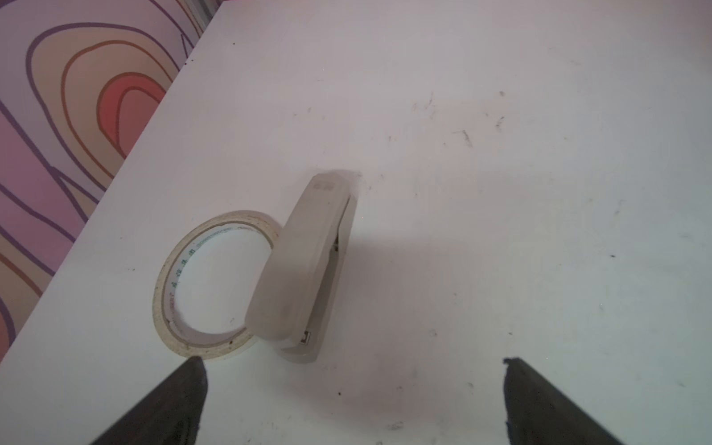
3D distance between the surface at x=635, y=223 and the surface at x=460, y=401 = 5.8 in.
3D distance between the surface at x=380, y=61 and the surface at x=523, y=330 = 9.6 in.
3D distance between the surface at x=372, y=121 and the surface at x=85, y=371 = 10.4 in.
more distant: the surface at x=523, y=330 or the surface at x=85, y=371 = The surface at x=85, y=371.
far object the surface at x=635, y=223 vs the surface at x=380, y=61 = The surface at x=380, y=61.
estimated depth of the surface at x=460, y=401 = 6.4 in.
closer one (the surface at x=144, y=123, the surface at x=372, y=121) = The surface at x=372, y=121.
